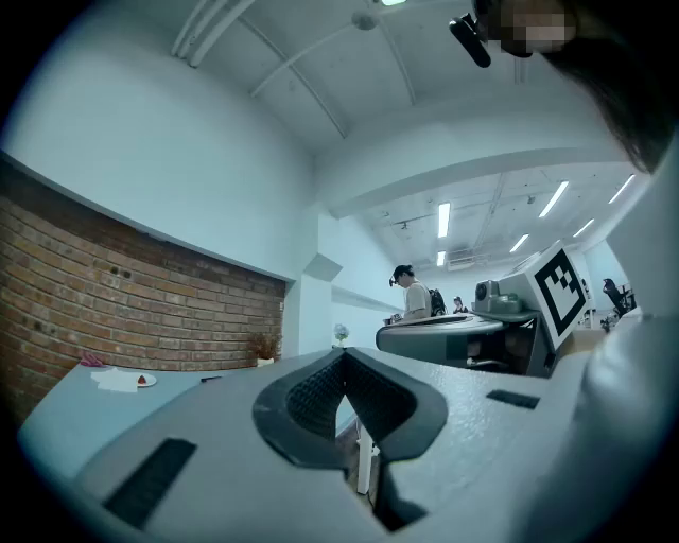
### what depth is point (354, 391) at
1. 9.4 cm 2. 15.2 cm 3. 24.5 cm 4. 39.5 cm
1.

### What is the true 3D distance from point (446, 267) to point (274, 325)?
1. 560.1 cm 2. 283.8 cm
1.

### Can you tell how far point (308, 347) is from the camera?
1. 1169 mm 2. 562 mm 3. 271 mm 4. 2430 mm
1.

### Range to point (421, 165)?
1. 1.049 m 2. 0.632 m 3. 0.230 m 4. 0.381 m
1.

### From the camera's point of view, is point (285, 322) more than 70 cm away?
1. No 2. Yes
2.

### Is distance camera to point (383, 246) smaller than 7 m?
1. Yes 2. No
1.

